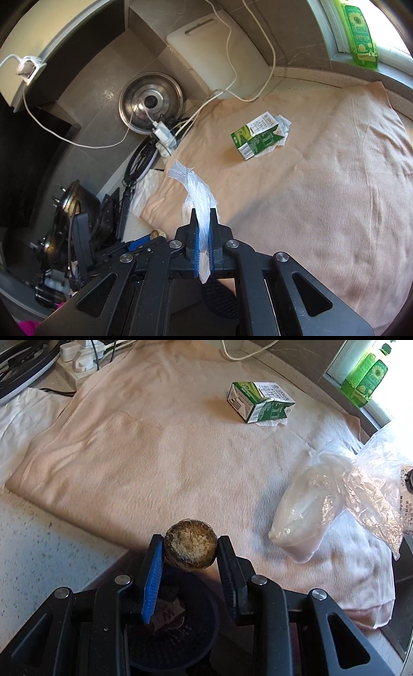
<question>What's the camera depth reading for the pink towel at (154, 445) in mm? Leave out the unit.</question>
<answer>224</answer>
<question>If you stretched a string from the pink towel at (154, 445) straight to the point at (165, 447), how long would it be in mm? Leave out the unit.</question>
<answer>12</answer>
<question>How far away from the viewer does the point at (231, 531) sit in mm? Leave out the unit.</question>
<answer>206</answer>
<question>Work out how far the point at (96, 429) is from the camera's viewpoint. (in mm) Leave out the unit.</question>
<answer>210</answer>
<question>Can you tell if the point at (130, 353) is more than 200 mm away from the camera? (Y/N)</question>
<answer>Y</answer>
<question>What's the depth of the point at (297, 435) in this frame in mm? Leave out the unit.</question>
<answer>335</answer>
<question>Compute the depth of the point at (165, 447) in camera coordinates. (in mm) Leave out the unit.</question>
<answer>227</answer>
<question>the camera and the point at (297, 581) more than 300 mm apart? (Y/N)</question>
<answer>N</answer>
